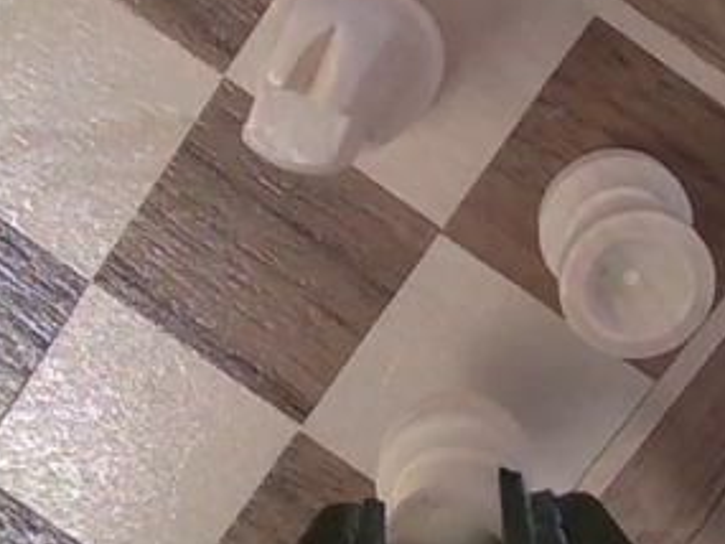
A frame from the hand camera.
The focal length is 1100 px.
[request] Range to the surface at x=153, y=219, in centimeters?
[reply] around 13.1 cm
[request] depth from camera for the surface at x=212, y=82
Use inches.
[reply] around 5.0 in
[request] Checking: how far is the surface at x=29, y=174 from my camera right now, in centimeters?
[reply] around 13.2 cm
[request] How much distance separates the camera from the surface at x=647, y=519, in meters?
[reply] around 0.131 m
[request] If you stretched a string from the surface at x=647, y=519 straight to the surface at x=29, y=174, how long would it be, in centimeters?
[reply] around 8.4 cm
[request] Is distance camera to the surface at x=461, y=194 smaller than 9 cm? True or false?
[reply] false
